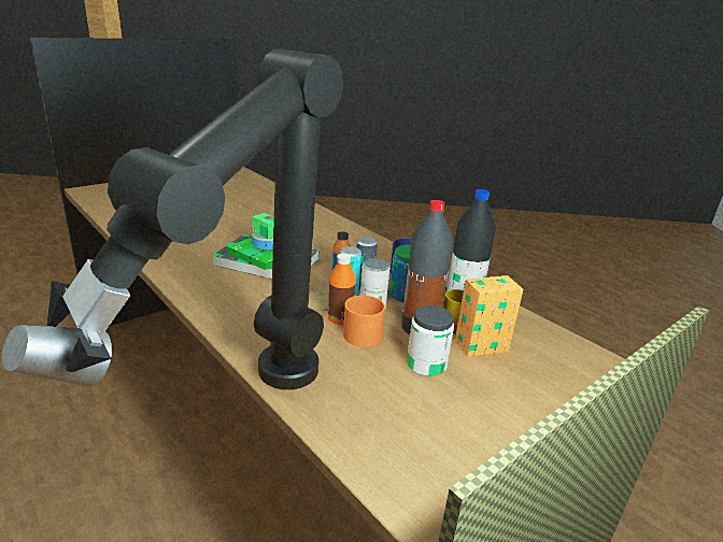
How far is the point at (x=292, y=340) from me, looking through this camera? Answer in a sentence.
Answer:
The point at (x=292, y=340) sits 95.4 cm from the camera.
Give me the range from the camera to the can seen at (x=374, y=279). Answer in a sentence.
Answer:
Seen from the camera, the can seen at (x=374, y=279) lies at a depth of 124.1 cm.
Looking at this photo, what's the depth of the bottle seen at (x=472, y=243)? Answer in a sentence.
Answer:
Along the camera's viewing axis, the bottle seen at (x=472, y=243) is 120.8 cm out.
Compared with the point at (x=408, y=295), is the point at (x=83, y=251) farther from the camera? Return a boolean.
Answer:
True
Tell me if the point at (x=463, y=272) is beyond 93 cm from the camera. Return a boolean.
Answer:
True
